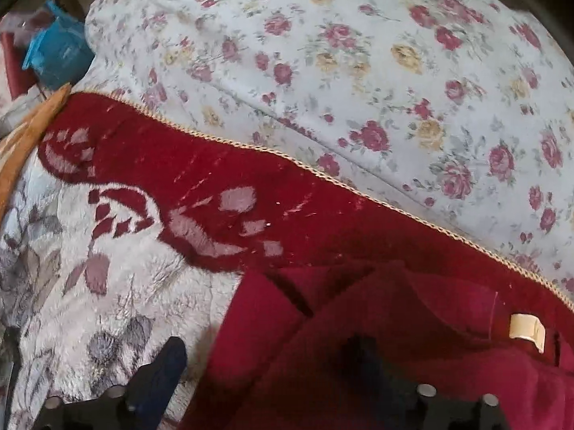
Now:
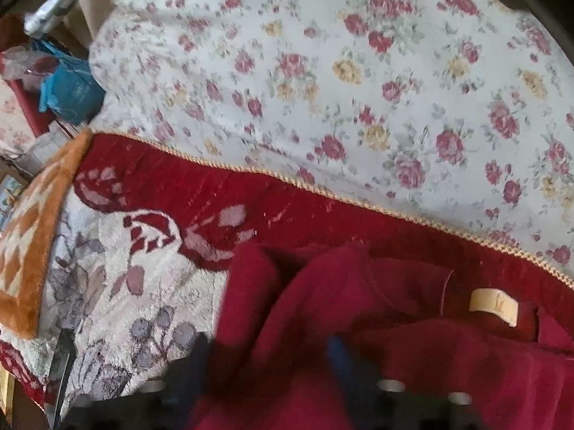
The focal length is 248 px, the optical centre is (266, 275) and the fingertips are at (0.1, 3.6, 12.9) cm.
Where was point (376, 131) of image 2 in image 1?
[431, 128]
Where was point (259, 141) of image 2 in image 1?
[280, 115]
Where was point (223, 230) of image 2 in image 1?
[225, 215]
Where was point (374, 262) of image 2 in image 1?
[414, 276]
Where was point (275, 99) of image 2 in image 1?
[312, 68]
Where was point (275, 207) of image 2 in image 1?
[292, 196]
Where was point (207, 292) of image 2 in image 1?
[201, 301]
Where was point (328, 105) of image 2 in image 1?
[379, 88]
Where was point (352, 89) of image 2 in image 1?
[410, 77]
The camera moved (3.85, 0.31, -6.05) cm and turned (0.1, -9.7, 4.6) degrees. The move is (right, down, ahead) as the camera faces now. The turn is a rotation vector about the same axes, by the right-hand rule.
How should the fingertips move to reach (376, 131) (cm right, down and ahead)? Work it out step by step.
In image 1: (431, 128)
Lens distortion: too large to triangulate
Estimated depth ≈ 16.7 cm
Right of the camera ≈ 9.2 cm
Down from the camera ≈ -12.1 cm
From the fingertips = (right, down, depth) − fingertips = (9.2, -12.1, 16.7) − (0.1, 3.6, 12.9) = (9.1, -15.7, 3.8) cm
If I closed now, would that point be between the fingertips? no
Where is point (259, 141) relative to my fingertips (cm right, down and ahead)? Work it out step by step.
In image 1: (280, 115)
Lens distortion: large, but it has little effect on this depth
Corrected for the turn = (280, 115) rotated by (-0.1, 9.7, -4.6) degrees = (310, 110)
Disparity in x = 310 − 259 = 51 px
Pixels from centre = 310 − 266 = 44 px
Depth = (focal length × move right − pixels from centre × move ahead) ÷ disparity = (248 × 3.85 − 44 × (-6.05)) ÷ 51 = (954.8 − (-266.2)) ÷ 51 = 1221 ÷ 51 = 23.9 cm
Right of the camera ≈ -0.7 cm
Down from the camera ≈ -14.4 cm
From the fingertips = (right, down, depth) − fingertips = (-0.7, -14.4, 23.9) − (0.1, 3.6, 12.9) = (-0.8, -18.0, 11.0) cm
If I closed now, would that point be between the fingertips? no
